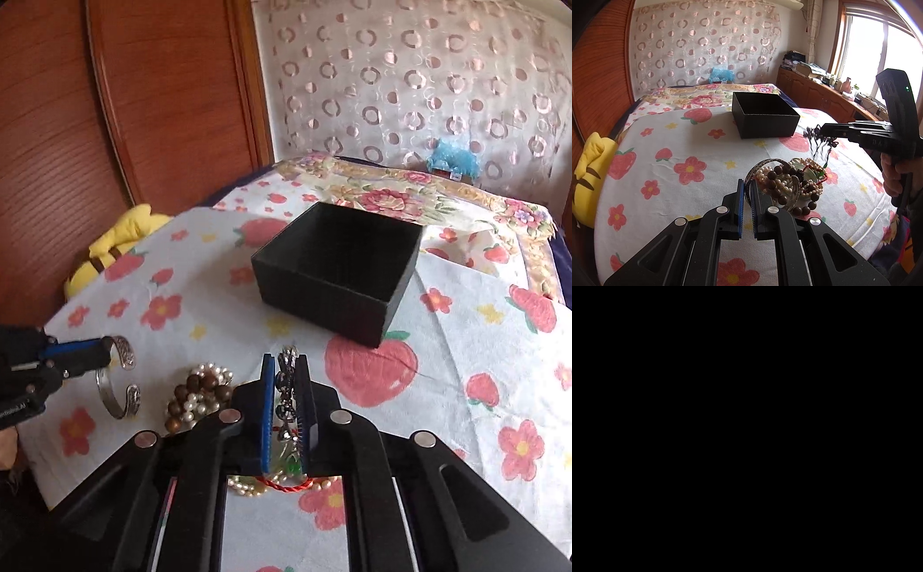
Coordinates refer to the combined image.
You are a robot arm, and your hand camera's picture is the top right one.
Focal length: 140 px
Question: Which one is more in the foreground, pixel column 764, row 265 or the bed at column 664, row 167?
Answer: Pixel column 764, row 265, it seems.

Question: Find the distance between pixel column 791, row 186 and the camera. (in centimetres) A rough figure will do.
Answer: 18 centimetres.

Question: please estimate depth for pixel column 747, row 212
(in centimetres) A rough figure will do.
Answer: Roughly 16 centimetres.

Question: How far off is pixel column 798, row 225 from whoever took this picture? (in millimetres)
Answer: The depth is 70 millimetres.

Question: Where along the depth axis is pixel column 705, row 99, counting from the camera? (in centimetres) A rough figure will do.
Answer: That's 105 centimetres.

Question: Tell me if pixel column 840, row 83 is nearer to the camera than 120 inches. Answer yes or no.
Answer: yes

